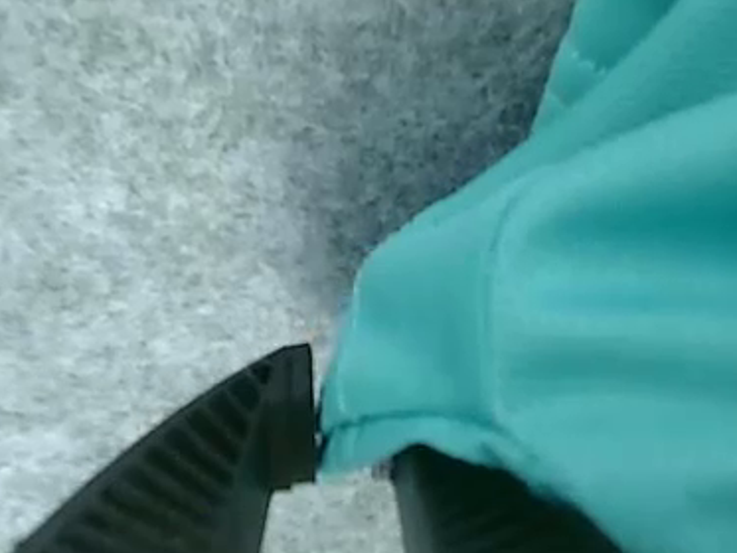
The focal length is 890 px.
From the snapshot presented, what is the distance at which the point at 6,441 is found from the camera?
0.149m

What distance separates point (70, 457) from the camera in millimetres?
149

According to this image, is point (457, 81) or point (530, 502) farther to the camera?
point (457, 81)

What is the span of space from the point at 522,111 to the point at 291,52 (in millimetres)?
33

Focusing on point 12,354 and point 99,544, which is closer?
point 99,544

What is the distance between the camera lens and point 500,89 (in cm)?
12.2

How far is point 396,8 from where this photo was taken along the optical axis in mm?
119

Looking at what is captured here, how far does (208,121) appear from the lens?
4.99 inches

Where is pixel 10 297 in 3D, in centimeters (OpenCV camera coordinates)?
(-5.5, 0.3, 13.9)

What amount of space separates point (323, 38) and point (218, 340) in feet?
0.162

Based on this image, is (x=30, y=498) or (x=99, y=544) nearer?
(x=99, y=544)

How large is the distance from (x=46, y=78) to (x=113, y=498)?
0.062 m

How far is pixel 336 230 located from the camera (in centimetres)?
13.1

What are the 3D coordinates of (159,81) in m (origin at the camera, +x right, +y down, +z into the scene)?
(-0.030, -0.028, 0.125)

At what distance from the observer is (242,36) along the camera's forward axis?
122 mm

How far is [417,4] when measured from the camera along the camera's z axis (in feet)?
0.390

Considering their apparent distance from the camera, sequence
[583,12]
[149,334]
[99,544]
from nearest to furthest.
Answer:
[99,544] < [583,12] < [149,334]

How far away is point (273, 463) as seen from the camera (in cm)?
11.9

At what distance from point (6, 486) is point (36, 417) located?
0.015 m

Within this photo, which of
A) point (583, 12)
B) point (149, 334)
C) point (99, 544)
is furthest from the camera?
point (149, 334)

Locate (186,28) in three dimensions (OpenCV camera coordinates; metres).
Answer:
(-0.025, -0.034, 0.122)
